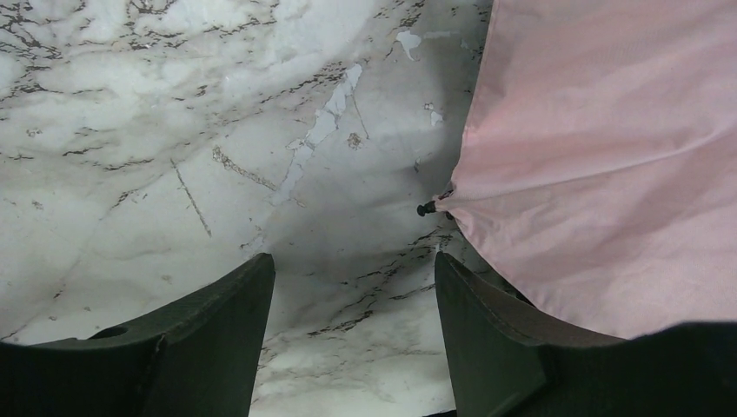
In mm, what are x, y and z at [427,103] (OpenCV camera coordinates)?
(20, -39, 135)

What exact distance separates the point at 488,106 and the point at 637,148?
6.3cm

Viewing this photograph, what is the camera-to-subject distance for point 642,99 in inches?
5.45

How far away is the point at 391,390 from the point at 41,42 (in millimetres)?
193

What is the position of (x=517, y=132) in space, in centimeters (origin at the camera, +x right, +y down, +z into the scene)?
(5.4, -3.0, 14.0)

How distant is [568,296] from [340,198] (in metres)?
0.112

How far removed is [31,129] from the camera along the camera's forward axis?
0.126 meters

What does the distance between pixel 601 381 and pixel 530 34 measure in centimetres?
11.7

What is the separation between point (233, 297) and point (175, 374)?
3.1cm

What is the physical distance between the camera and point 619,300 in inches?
6.81

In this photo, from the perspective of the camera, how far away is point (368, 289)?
0.162m

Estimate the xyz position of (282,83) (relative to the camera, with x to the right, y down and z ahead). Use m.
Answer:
(-0.031, -0.044, 0.128)

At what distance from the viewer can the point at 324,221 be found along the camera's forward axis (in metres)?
0.148

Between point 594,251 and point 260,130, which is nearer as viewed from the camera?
point 260,130

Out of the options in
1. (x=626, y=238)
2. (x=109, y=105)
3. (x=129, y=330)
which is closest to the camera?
(x=129, y=330)

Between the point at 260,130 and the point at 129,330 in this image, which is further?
the point at 260,130

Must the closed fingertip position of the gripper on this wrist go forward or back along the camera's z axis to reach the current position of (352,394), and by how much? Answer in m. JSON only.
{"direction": "forward", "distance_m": 0.034}

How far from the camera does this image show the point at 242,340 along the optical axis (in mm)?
110

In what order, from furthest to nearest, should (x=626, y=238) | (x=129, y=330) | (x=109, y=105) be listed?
(x=626, y=238) > (x=109, y=105) > (x=129, y=330)

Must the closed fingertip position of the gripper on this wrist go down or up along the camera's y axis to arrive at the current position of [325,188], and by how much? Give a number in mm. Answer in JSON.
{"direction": "up", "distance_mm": 28}

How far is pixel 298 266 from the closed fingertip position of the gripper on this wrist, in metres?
0.024

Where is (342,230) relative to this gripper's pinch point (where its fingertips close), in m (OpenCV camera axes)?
(-0.004, -0.012, 0.001)

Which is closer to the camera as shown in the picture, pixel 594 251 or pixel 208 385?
pixel 208 385

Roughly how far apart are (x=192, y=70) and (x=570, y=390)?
0.135 meters

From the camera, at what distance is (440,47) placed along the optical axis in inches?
5.07

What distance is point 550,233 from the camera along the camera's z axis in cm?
15.6

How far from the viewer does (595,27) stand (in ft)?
0.422
